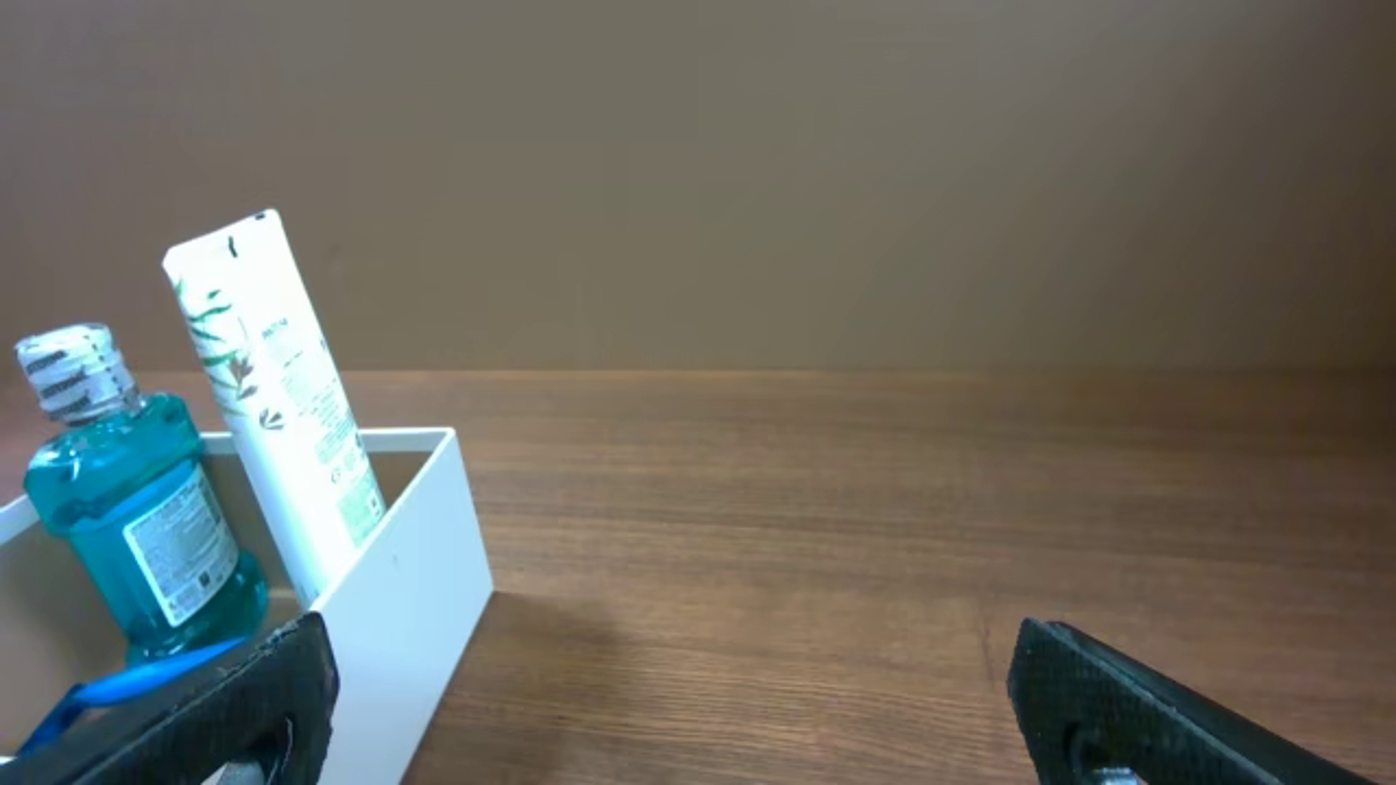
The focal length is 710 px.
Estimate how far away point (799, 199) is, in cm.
56.7
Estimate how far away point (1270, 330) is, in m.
0.56
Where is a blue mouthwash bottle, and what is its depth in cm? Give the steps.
Position in the image: (118, 489)
Edge pixels: (53, 331), (195, 645)
Size in the image = √((195 − 53)² + (645 − 331)²) = 345 px
Physical size ≈ 15.0 cm
Distance = focal length × physical size / size in the image = 710 × 15.0 / 345 = 30.9 cm
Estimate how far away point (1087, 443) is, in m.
0.49
